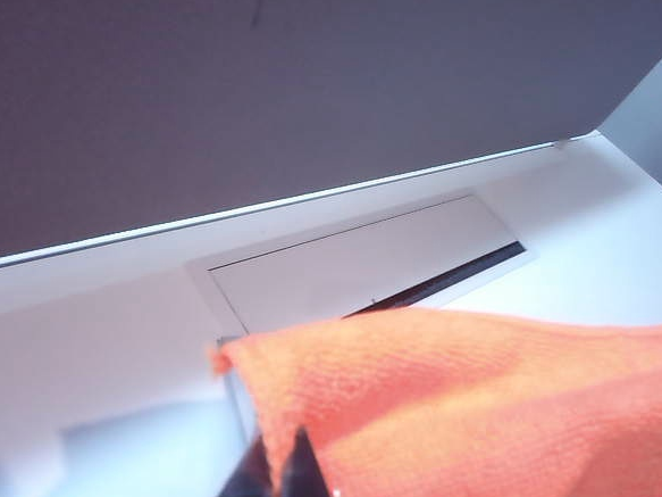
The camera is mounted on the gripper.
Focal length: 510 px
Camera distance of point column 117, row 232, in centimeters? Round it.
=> roughly 36 cm
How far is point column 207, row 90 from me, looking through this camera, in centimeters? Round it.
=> roughly 30 cm
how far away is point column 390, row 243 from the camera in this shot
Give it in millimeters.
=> roughly 503 mm
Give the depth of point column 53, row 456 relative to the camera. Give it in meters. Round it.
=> roughly 0.27 m
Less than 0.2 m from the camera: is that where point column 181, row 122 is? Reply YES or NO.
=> NO
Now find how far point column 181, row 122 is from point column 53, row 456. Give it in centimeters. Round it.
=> roughly 20 cm
